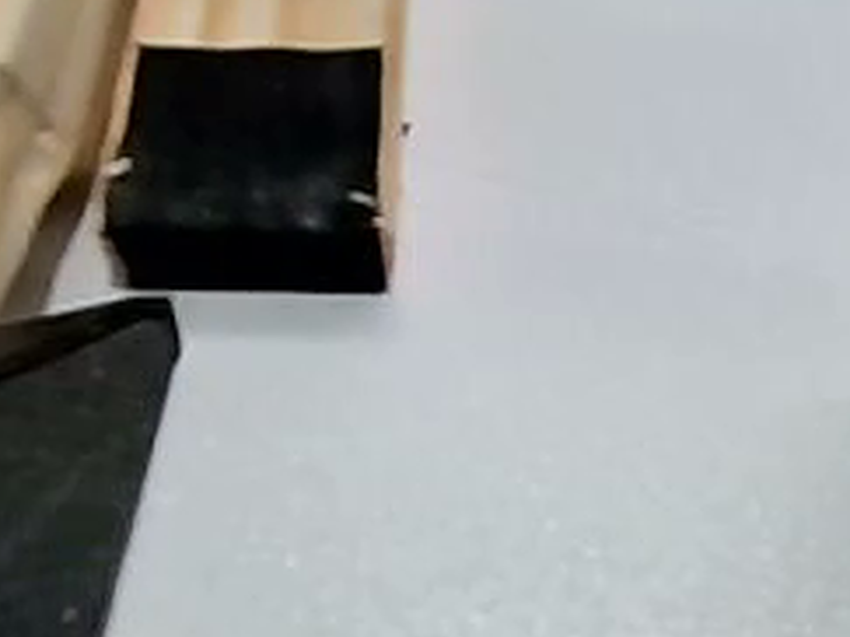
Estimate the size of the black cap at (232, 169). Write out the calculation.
Actual size: about 2.4 cm
Edge pixels: (121, 168), (376, 172)
Size in the image = sqrt((376 - 121)^2 + (172 - 168)^2) = 255 px
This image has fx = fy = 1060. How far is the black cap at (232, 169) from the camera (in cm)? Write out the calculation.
Distance from the camera = focal length * actual size / size in the image = 1060 * 2.4 / 255 = 10.0 cm
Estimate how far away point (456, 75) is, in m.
0.12
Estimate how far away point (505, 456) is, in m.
0.10
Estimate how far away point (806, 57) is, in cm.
12.6
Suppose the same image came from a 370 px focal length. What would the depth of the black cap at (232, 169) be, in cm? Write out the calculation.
Distance from the camera = focal length * actual size / size in the image = 370 * 2.4 / 255 = 3.5 cm
